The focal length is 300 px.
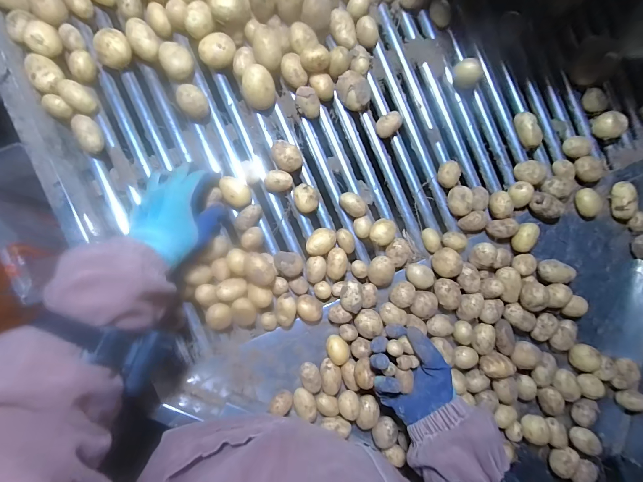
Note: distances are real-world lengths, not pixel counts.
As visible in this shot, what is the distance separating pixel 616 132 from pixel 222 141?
2.032 feet

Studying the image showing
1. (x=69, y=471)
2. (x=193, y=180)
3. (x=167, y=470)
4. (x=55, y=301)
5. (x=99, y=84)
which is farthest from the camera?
(x=99, y=84)

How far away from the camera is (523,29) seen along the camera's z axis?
482mm

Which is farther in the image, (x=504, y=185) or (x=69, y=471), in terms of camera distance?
(x=504, y=185)

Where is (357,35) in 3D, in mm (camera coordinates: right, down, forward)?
(54, -311, 461)

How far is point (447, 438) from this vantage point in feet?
1.123

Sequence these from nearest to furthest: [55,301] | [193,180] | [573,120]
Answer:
[55,301] < [193,180] < [573,120]

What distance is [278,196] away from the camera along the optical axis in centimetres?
46.8

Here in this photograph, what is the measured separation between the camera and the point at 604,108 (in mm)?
488

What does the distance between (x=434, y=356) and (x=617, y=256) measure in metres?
0.385

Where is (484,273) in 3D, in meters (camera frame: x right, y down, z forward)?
(0.252, 0.051, 0.471)

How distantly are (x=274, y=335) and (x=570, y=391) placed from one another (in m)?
0.458

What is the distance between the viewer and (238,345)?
47.1 cm

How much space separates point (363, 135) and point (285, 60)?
0.515 ft

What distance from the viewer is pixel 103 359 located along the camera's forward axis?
11.52 inches

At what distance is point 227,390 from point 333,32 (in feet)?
1.835

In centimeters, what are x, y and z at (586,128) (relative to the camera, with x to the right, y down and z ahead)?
(43.5, -18.5, 49.9)

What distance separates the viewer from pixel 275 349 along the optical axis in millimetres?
466

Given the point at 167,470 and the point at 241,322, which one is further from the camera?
the point at 241,322

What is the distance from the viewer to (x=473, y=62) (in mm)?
448

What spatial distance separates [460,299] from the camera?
467 mm

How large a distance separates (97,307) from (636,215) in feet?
2.449

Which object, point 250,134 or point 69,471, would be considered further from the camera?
point 250,134
